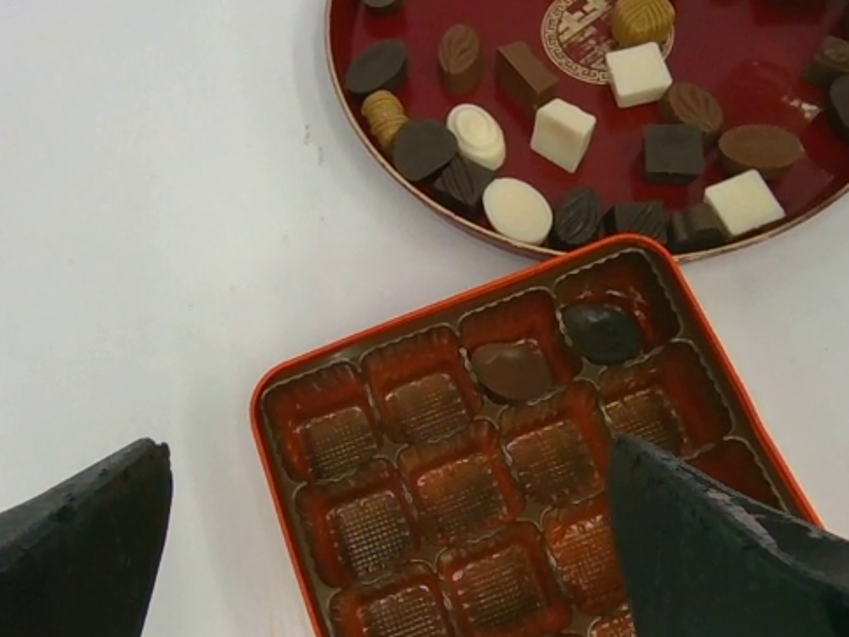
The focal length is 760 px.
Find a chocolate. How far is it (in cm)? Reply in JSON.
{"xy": [376, 69], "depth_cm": 39.9}
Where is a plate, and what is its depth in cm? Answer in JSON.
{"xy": [748, 37], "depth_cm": 39.5}
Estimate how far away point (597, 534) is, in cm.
32.1
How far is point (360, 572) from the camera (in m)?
0.323
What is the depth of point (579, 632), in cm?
30.7
